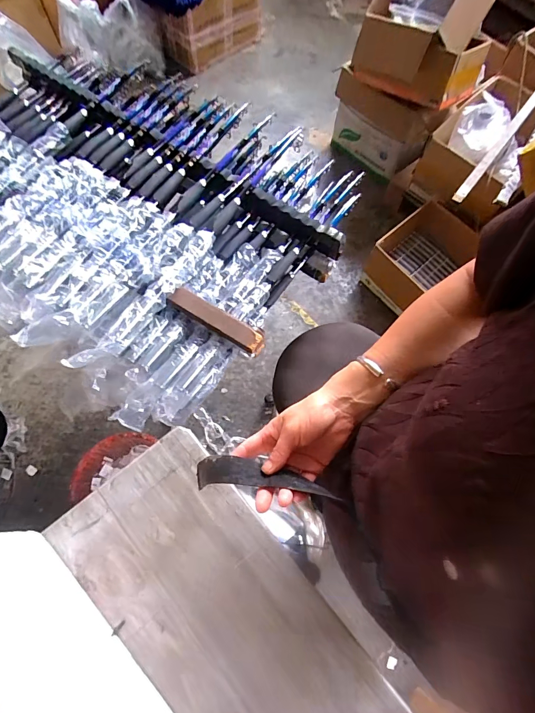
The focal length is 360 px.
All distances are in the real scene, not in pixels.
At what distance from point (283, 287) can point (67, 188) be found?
19.22 inches

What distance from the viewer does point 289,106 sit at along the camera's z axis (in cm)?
195.7

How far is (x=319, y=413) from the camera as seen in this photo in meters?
0.389

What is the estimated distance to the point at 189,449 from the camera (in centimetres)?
50.8

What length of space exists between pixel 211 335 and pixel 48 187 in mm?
456

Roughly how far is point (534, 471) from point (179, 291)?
0.640 meters

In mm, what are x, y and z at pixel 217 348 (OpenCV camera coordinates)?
(-96, -14, 700)

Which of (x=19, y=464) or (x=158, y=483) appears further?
(x=19, y=464)

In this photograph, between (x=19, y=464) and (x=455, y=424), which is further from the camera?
(x=19, y=464)

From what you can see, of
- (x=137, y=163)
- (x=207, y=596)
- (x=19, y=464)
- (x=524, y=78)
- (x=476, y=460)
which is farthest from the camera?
(x=524, y=78)

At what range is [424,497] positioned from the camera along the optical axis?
0.225 meters

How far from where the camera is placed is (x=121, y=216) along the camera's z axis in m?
0.746

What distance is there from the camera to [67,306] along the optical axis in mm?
666

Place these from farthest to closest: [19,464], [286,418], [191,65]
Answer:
[191,65]
[19,464]
[286,418]

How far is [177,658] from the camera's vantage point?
42.0 centimetres

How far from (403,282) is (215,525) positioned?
1.268 metres

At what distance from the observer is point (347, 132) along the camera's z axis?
170.7 cm

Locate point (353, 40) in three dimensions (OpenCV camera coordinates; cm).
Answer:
(49.2, -179.5, 210.3)

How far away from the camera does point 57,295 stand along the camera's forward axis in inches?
26.36

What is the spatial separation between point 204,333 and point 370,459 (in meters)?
0.452

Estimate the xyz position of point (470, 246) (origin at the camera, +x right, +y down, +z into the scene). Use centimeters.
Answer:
(79.9, -43.0, 141.9)

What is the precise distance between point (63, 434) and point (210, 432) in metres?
0.517
